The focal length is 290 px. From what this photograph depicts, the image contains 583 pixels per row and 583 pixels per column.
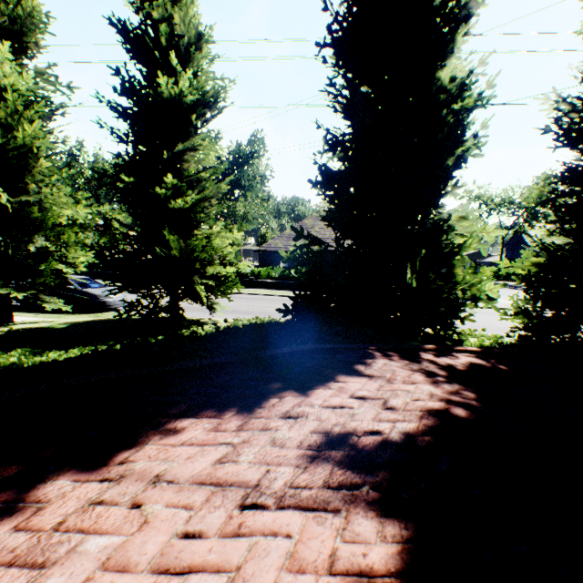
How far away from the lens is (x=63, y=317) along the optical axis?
12312 mm

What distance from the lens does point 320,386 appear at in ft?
10.7

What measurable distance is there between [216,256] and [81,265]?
4.68 m

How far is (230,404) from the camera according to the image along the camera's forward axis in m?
2.80

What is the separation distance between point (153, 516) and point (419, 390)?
278 centimetres

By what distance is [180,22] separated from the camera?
22.0 feet

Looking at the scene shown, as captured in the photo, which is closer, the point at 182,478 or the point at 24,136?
the point at 182,478

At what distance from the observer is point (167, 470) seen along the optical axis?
6.31 feet

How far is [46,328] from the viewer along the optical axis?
7484mm

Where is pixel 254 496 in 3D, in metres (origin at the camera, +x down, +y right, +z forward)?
(1.23, -0.22, 1.75)

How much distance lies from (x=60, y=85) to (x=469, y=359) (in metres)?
13.5

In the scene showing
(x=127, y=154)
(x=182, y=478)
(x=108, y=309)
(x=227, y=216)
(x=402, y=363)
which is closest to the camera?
(x=182, y=478)

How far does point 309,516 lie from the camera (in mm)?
1630

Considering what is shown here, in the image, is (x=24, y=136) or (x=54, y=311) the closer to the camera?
(x=24, y=136)

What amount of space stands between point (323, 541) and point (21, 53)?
522 inches

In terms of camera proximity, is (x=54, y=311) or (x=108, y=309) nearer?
(x=54, y=311)

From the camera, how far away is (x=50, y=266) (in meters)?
7.97

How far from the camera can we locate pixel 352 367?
153 inches

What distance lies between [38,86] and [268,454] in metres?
11.9

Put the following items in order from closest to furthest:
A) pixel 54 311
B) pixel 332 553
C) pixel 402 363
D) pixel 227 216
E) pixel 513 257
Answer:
1. pixel 332 553
2. pixel 402 363
3. pixel 54 311
4. pixel 513 257
5. pixel 227 216

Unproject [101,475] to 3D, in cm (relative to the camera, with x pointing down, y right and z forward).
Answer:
(117, -121, 186)

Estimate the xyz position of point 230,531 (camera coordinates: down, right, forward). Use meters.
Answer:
(1.25, -0.32, 1.52)

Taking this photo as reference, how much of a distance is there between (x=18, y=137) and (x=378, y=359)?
1071 cm
